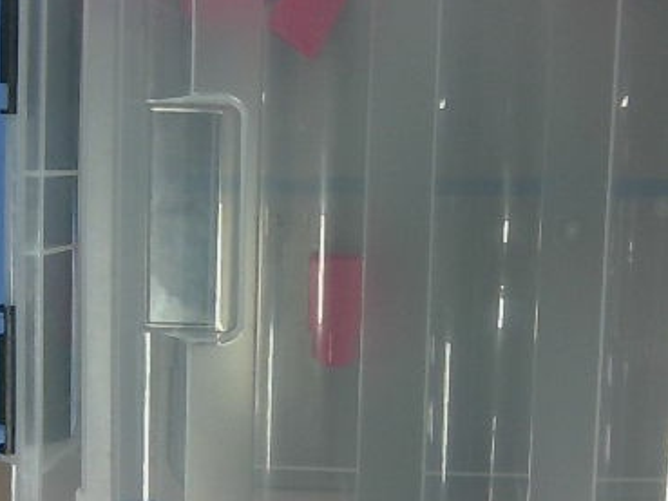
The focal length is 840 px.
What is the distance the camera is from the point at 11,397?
283mm

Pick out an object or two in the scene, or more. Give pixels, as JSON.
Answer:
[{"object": "red block", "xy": [335, 308]}]

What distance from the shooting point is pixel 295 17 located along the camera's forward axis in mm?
298

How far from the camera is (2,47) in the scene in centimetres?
27.3

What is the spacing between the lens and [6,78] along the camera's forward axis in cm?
27.1

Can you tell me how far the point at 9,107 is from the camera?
10.62 inches

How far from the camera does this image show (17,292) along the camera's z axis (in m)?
0.275

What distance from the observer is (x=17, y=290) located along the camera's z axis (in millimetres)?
275
